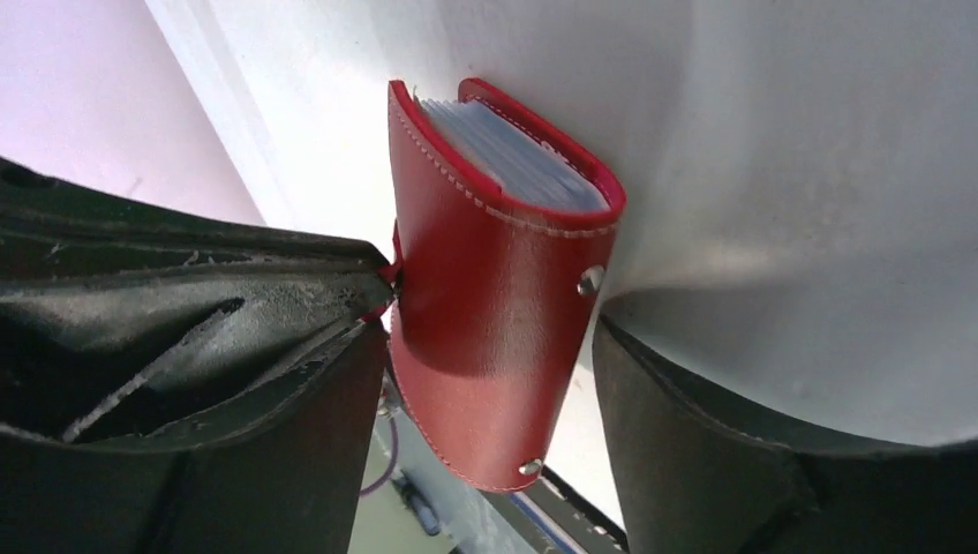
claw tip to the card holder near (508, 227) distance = 2.3 in
